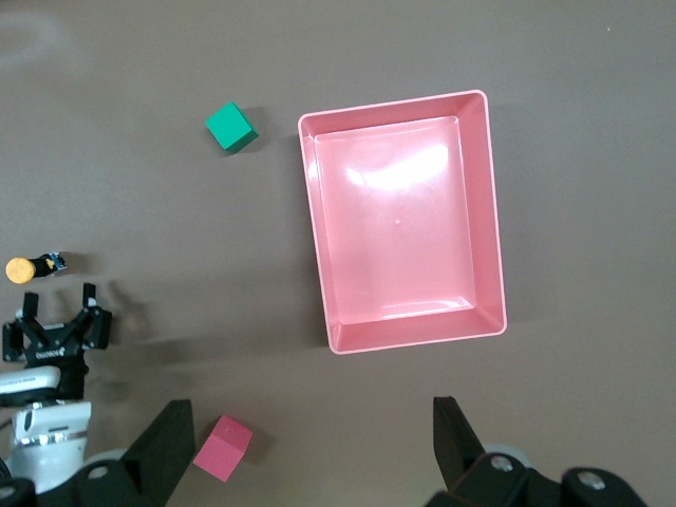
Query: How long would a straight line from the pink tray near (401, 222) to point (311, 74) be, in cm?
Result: 25.8 centimetres or so.
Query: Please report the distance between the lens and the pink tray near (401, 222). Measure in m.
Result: Depth: 0.627 metres.
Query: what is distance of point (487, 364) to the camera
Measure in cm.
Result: Around 65.6 centimetres.
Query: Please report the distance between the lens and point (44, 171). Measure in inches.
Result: 24.9 inches, roughly.
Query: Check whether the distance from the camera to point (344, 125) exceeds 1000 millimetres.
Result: no
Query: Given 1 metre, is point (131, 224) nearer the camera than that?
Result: yes
